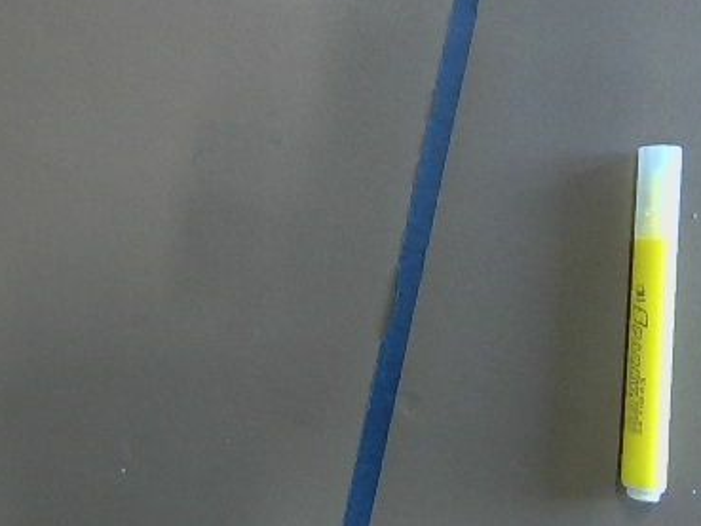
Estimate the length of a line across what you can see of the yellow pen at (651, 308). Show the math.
Actual size ≈ 13.3 cm
Opposite edges: (642, 500), (659, 145)
Size in the image = √((659 − 642)² + (500 − 145)²) = 355 px
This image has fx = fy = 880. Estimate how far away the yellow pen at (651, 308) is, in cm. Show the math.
Depth = focal length × actual size / size in the image = 880 × 13.3 / 355 = 33.0 cm
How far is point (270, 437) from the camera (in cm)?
34.8
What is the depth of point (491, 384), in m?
0.344
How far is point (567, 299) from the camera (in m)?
0.345
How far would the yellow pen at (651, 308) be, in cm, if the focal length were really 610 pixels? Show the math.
Depth = focal length × actual size / size in the image = 610 × 13.3 / 355 = 22.9 cm
